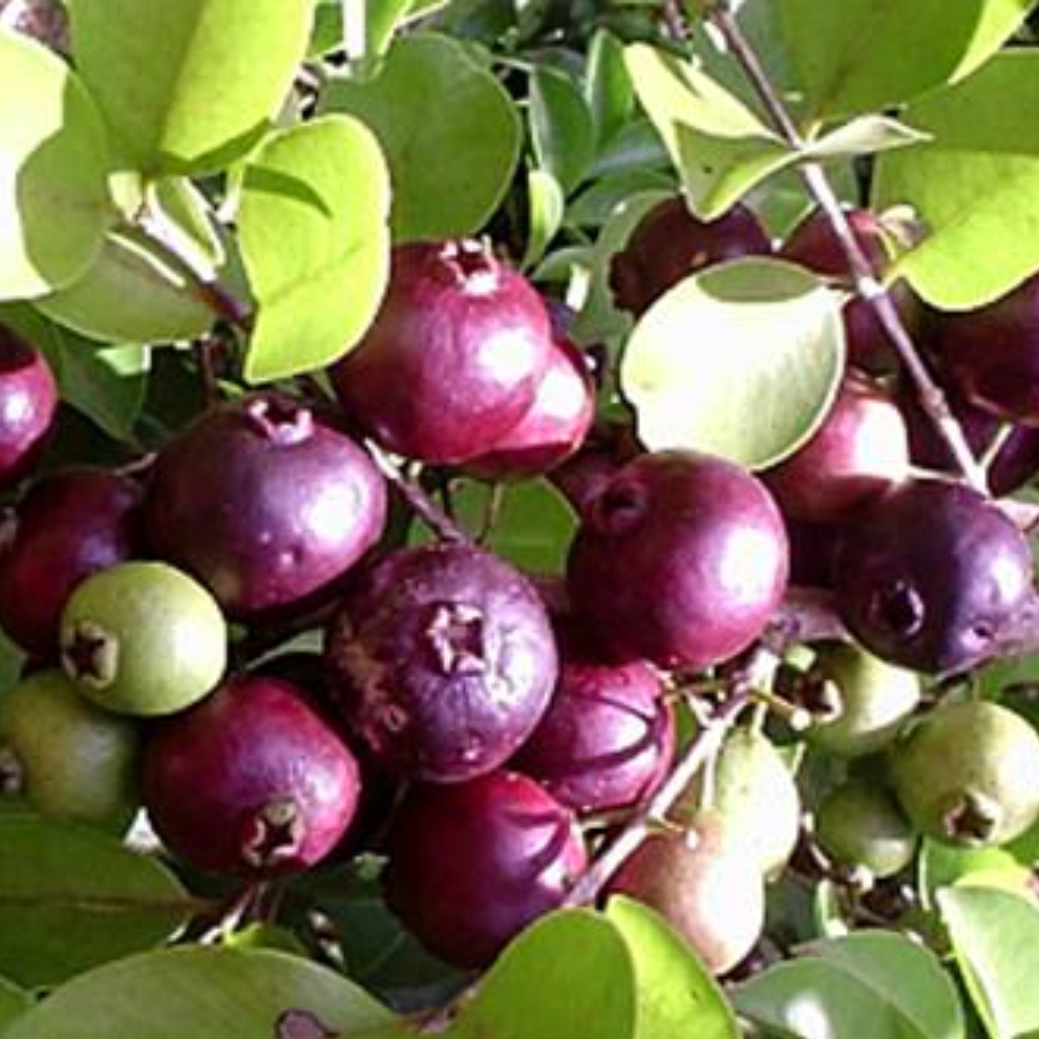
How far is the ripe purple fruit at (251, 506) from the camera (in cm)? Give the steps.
Endpoints: (181, 432), (347, 571)
Physical size: about 2.4 cm
Size in pixels = sqrt((347 - 181)^2 + (571 - 432)^2) = 217 px
Focal length: about 2010 px
Depth = focal length * physical size / size in pixels = 2010 * 2.4 / 217 = 22.2 cm
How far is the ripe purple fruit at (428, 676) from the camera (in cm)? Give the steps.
Endpoints: (442, 541), (442, 783)
Physical size: about 2.6 cm
Size in pixels = 783 - 541 = 242 px
Depth = focal length * physical size / size in pixels = 2010 * 2.6 / 242 = 21.6 cm
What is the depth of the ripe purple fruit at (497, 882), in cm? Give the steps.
Endpoints: (385, 866), (586, 866)
Physical size: about 2.3 cm
Size in pixels = 586 - 385 = 201 px
Depth = focal length * physical size / size in pixels = 2010 * 2.3 / 201 = 23.0 cm
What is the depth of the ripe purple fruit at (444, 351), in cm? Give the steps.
Endpoints: (493, 251), (392, 453)
Physical size: about 2.6 cm
Size in pixels = sqrt((493 - 392)^2 + (453 - 251)^2) = 226 px
Depth = focal length * physical size / size in pixels = 2010 * 2.6 / 226 = 23.1 cm
